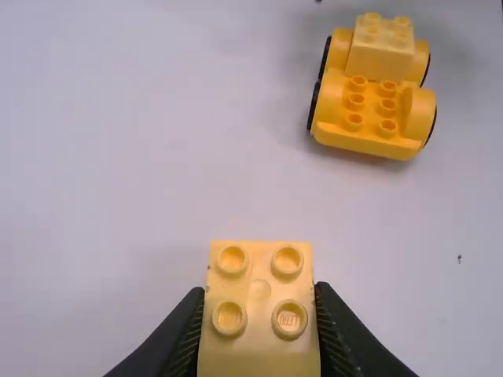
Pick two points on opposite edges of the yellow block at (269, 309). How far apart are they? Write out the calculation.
Real span ≈ 3.0 cm
Edges: (203, 309), (314, 309)
Span in the image = 314 - 203 = 111 px
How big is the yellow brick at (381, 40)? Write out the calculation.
Real span ≈ 3.6 cm
Edges: (377, 80), (384, 18)
Span in the image = √((384 - 377)² + (80 - 18)²) = 62 px
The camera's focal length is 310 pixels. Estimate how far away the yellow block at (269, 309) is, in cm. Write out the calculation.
Depth = focal length × real span / span in the image = 310 × 3.0 / 111 = 8.4 cm
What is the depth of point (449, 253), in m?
0.13
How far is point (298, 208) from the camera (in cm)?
14.4
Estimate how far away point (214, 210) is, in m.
0.14
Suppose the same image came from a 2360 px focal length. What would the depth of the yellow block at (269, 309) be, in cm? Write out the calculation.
Depth = focal length × real span / span in the image = 2360 × 3.0 / 111 = 63.8 cm
